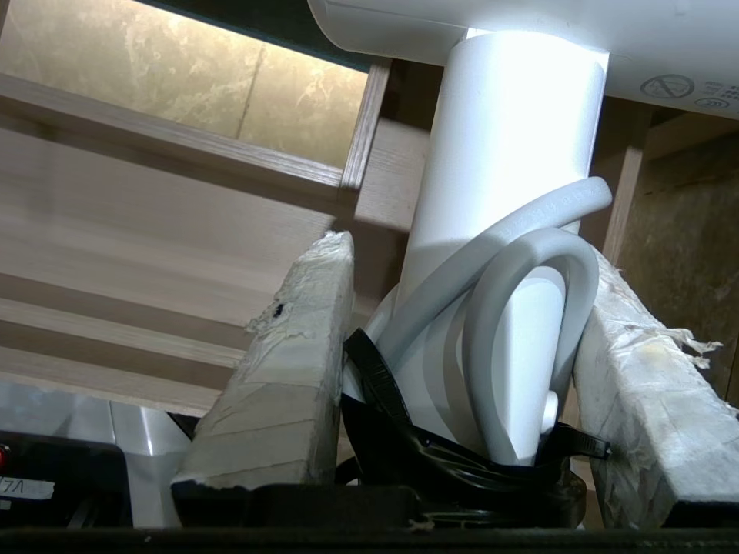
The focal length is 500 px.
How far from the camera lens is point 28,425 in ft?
1.688

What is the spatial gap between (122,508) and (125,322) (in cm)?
19.6

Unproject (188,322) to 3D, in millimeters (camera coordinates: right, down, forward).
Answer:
(-171, 43, 494)

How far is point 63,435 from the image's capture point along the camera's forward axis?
0.521 metres

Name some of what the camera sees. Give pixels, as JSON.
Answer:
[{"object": "hair dryer", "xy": [511, 191]}]

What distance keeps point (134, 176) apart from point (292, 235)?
156 millimetres

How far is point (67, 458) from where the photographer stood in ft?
1.697

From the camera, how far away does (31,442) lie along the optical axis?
1.686 feet

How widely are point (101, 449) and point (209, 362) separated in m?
0.164

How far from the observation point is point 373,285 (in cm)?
50.8

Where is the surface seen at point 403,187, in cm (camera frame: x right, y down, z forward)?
(3.5, -8.7, 48.5)

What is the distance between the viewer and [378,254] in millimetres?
502

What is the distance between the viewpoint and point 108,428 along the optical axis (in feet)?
1.744

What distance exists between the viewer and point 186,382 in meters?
0.447

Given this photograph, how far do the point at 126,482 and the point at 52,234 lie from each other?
9.99 inches
